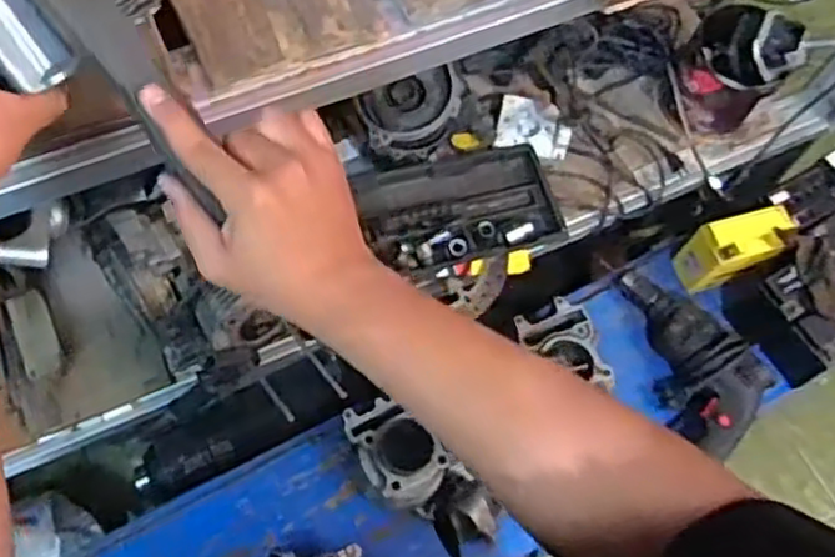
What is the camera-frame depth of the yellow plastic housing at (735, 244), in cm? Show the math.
Opposite edges: (676, 274), (792, 216)
Real size parallel to the image plane ≈ 18.0 cm
Apparent size = sqrt((792 - 676)^2 + (274 - 216)^2) = 130 px
Focal length ≈ 860 px
Distance from the camera = focal length * real size / apparent size = 860 * 18.0 / 130 = 119.1 cm
